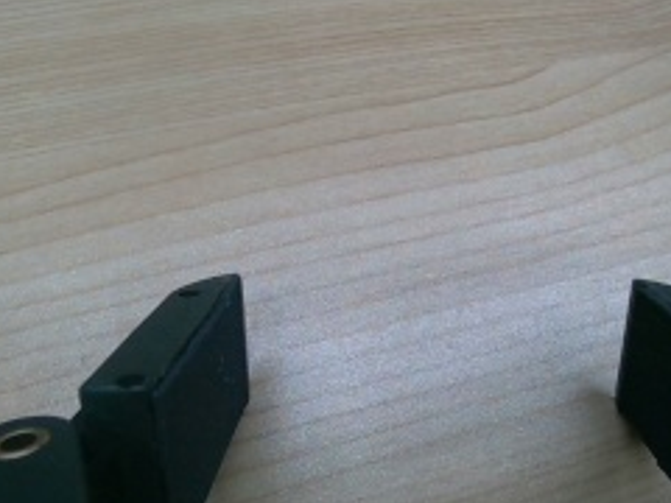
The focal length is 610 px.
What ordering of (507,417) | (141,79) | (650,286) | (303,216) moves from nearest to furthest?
(650,286) → (507,417) → (303,216) → (141,79)

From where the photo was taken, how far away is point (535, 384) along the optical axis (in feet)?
0.356

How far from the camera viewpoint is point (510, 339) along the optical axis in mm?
113

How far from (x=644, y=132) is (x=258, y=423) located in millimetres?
108

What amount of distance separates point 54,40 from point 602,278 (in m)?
0.144

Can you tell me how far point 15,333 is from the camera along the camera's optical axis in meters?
0.118

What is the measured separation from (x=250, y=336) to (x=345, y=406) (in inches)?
0.90

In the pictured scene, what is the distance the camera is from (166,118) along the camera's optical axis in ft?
0.478

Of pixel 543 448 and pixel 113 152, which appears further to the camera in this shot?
pixel 113 152

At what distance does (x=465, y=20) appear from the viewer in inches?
6.32

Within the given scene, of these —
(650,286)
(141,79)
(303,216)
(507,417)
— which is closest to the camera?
(650,286)

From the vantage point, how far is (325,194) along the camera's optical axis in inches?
5.23

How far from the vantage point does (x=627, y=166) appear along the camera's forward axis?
134mm

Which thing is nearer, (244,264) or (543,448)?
(543,448)

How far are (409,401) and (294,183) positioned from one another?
5.4cm

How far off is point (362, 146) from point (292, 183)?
0.060 ft

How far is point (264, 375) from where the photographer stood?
0.367 feet

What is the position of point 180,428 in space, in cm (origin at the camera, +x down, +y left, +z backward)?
(2.0, 1.7, -6.9)

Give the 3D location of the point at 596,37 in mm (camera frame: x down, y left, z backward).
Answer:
(-55, -68, -156)

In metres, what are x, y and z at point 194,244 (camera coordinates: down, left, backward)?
(-0.001, 0.029, -0.127)

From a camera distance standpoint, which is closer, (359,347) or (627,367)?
(627,367)

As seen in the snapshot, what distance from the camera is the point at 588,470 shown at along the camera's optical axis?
100mm
